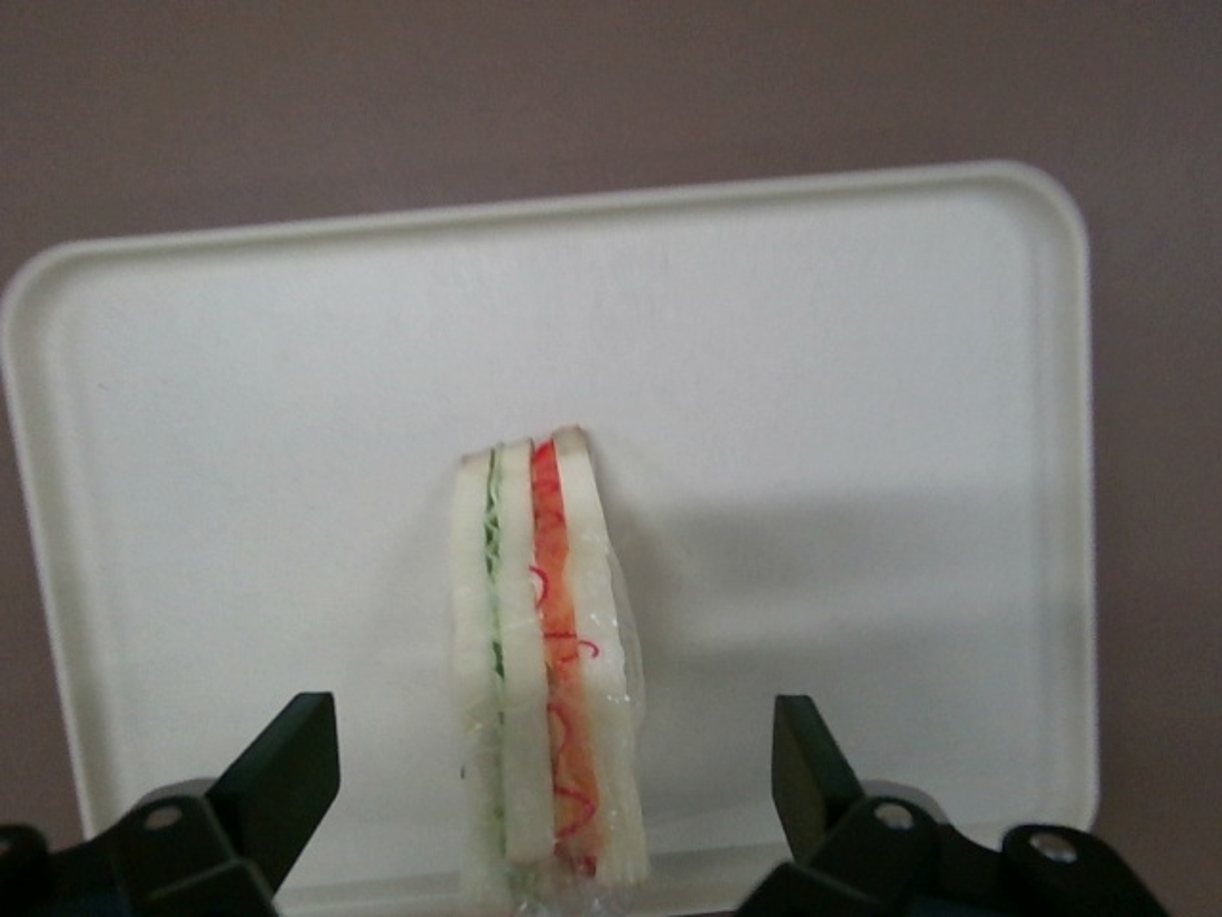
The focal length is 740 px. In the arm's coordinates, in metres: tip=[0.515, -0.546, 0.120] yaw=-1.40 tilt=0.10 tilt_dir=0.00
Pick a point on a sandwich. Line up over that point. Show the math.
Sandwich: at (537, 660)
Where the gripper would land: (570, 635)
Error right in the picture ≈ -0.009 m
Error up in the picture ≈ -0.007 m
Picture right, in the arm's axes = (cos(yaw), sin(yaw)) = (cos(-1.40), sin(-1.40)) = (0.170, -0.985)
Picture up, in the arm's axes = (-sin(yaw), cos(yaw)) = (0.985, 0.170)
Move = error right × picture right + error up × picture up = -0.009 × (0.170, -0.985) + (-0.007) × (0.985, 0.170) = (-0.008, 0.008) m
Target = tip + move = (0.515, -0.546) + (-0.008, 0.008) = (0.507, -0.538) m
Distance to move = √((-0.008)² + 0.008²) = 0.011 m
Lined up to begin with (within 0.02 m)? 0.011 < 0.02, so yes
